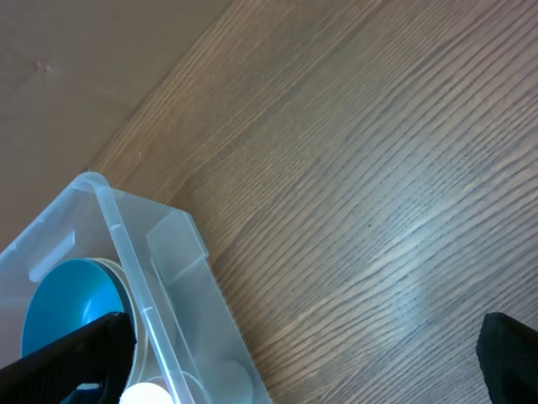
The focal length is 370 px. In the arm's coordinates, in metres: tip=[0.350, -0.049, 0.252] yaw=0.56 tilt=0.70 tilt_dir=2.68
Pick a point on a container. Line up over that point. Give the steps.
Container: at (77, 220)
Going straight down, the gripper lands at: (416, 279)
Error right in the picture ≈ -0.339 m
Error up in the picture ≈ 0.057 m
Picture right, in the arm's axes = (cos(yaw), sin(yaw)) = (cos(0.56), sin(0.56)) = (0.847, 0.531)
Picture up, in the arm's axes = (-sin(yaw), cos(yaw)) = (-0.531, 0.847)
Move = error right · picture right + error up · picture up = -0.339 · (0.847, 0.531) + 0.057 · (-0.531, 0.847) = (-0.317, -0.132) m
Goal = tip + move = (0.350, -0.049) + (-0.317, -0.132) = (0.033, -0.181) m
Length of the move = √((-0.317)² + (-0.132)²) = 0.343 m
Lined up before the move (within 0.02 m)? 0.343 ≥ 0.02, so no
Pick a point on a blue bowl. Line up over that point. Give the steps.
Blue bowl: at (81, 293)
Going straight down, the gripper lands at: (416, 279)
Error right in the picture ≈ -0.380 m
Error up in the picture ≈ -0.026 m
Picture right, in the arm's axes = (cos(yaw), sin(yaw)) = (cos(0.56), sin(0.56)) = (0.847, 0.531)
Picture up, in the arm's axes = (-sin(yaw), cos(yaw)) = (-0.531, 0.847)
Move = error right · picture right + error up · picture up = -0.380 · (0.847, 0.531) + (-0.026) · (-0.531, 0.847) = (-0.308, -0.224) m
Goal = tip + move = (0.350, -0.049) + (-0.308, -0.224) = (0.042, -0.273) m
Length of the move = √((-0.308)² + (-0.224)²) = 0.381 m
Lined up before the move (within 0.02 m)? 0.381 ≥ 0.02, so no
